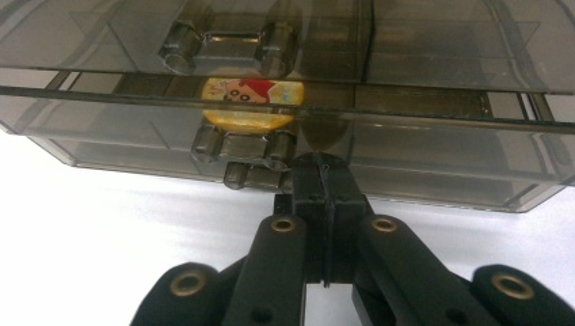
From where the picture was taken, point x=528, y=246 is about 0.13 m away.
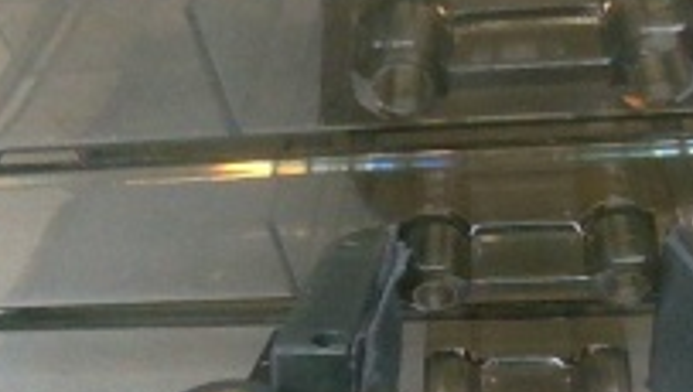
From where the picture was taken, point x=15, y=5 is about 0.09 m away.
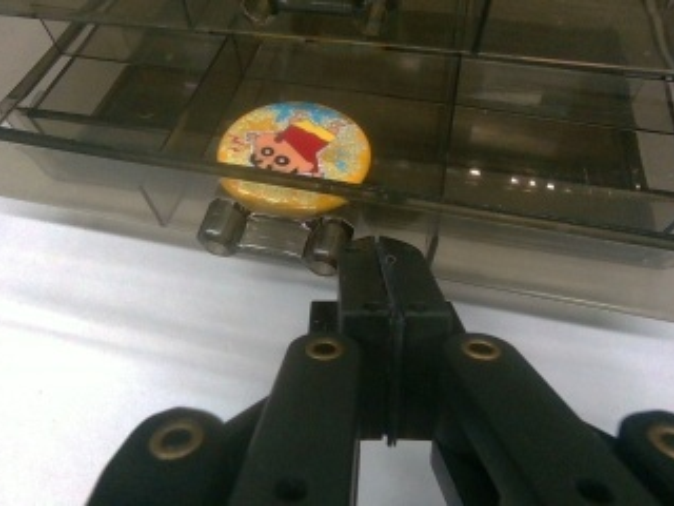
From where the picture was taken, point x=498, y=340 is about 0.07 m away.
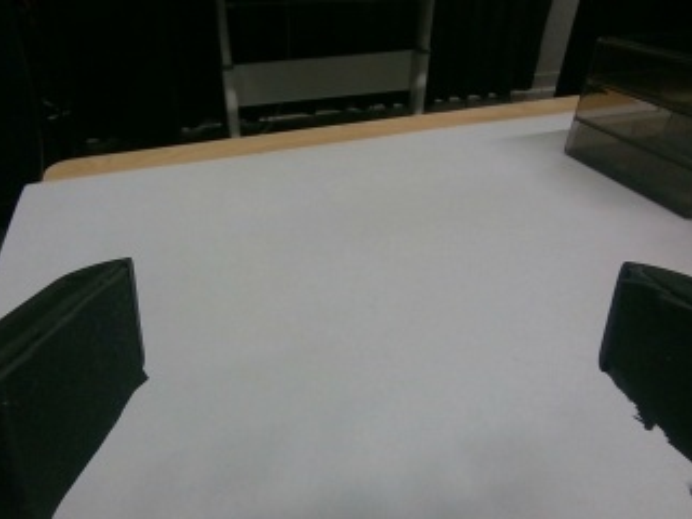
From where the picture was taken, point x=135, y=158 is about 0.46 m away.
